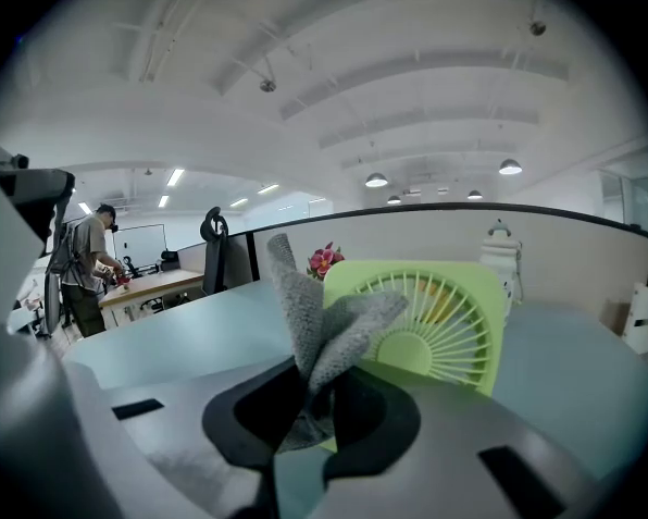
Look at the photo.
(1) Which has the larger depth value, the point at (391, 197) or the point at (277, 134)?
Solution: The point at (391, 197), it's more distant.
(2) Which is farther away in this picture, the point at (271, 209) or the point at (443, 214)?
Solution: My answer is the point at (271, 209).
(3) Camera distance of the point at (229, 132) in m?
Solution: 2.12m from the camera.
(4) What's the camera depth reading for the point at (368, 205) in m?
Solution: Roughly 6.39m.
